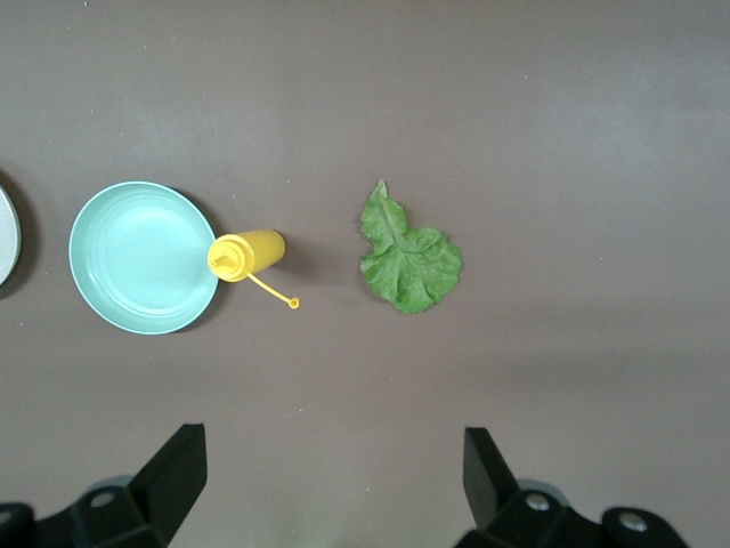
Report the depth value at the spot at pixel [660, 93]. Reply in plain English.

Relative to the camera, the spot at pixel [660, 93] sits at a depth of 524 millimeters.

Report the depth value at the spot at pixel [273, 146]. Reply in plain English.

Relative to the camera, the spot at pixel [273, 146] sits at a depth of 557 millimeters.

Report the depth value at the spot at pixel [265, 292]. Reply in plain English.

Relative to the camera, the spot at pixel [265, 292] sits at a depth of 589 millimeters.

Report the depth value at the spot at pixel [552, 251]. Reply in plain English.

Relative to the camera, the spot at pixel [552, 251] sits at a depth of 561 millimeters.

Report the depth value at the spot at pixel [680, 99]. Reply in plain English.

Relative to the camera, the spot at pixel [680, 99] sits at a depth of 524 millimeters.

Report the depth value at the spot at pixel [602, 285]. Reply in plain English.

Relative to the camera, the spot at pixel [602, 285] sits at a depth of 565 millimeters.

